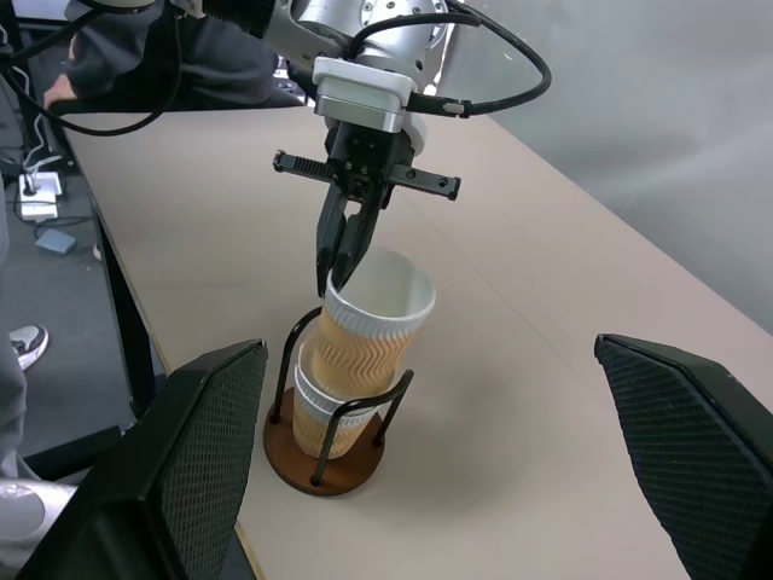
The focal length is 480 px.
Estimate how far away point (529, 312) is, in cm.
57.4
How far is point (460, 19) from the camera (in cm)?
28.4
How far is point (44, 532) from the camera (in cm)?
40.3
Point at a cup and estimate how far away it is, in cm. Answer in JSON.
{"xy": [371, 319], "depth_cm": 27.3}
